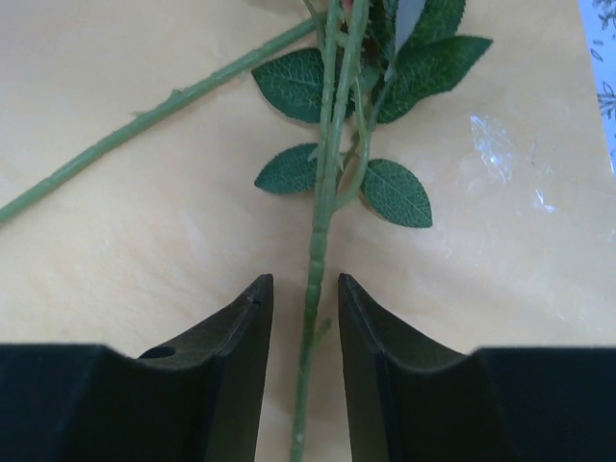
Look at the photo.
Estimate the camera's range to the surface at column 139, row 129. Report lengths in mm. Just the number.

147

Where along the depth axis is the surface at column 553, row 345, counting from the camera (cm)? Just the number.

14.8

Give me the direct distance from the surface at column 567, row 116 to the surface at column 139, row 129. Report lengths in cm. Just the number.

16.3

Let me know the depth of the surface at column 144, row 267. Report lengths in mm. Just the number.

153

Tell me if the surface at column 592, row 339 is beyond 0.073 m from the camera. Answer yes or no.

yes

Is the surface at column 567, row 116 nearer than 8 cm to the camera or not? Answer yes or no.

no

